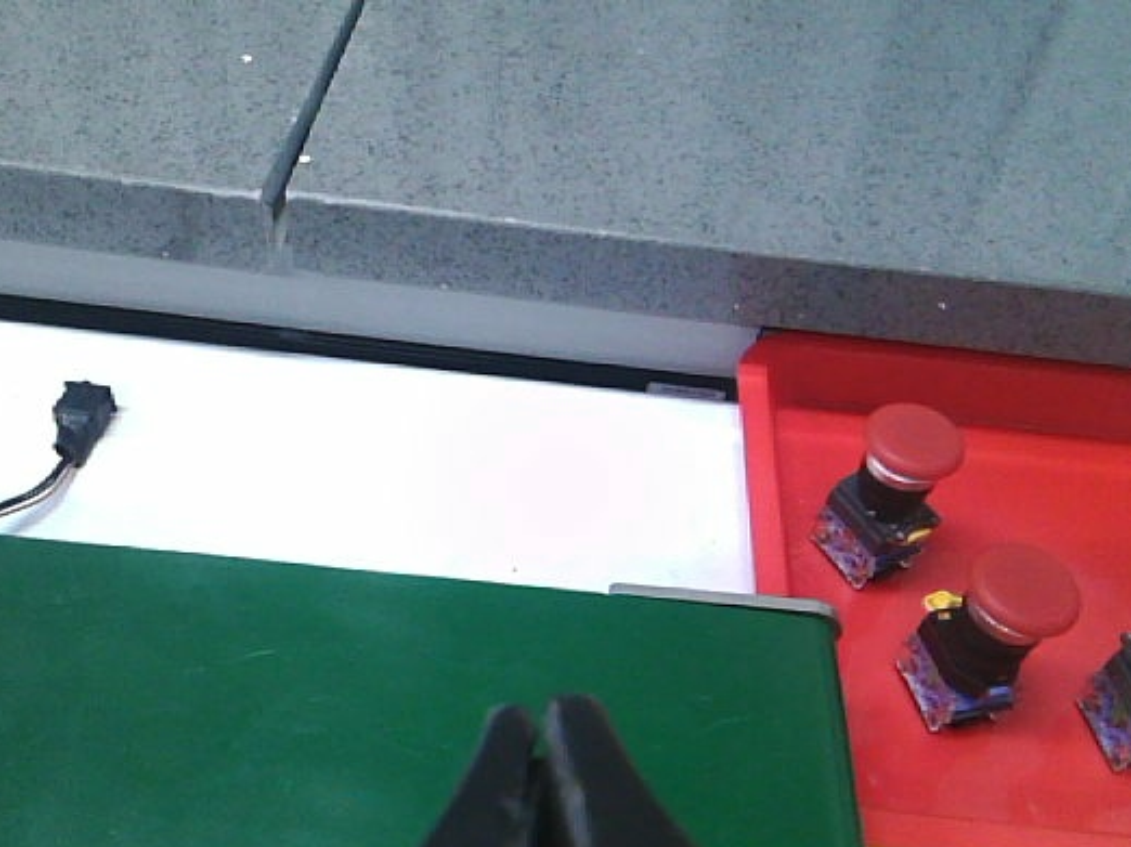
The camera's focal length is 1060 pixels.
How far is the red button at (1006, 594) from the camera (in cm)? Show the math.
True span ≈ 3.5 cm
Endpoints: (967, 594), (1077, 594)
Apparent span = 1077 - 967 = 110 px
Distance = focal length * true span / apparent span = 1060 * 3.5 / 110 = 33.7 cm
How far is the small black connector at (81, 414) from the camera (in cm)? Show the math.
True span ≈ 3.8 cm
Endpoints: (61, 455), (97, 383)
Apparent span = sqrt((97 - 61)^2 + (455 - 383)^2) = 80 px
Distance = focal length * true span / apparent span = 1060 * 3.8 / 80 = 50.4 cm
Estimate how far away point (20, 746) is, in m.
0.311
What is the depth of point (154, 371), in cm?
51.3
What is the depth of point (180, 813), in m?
0.301
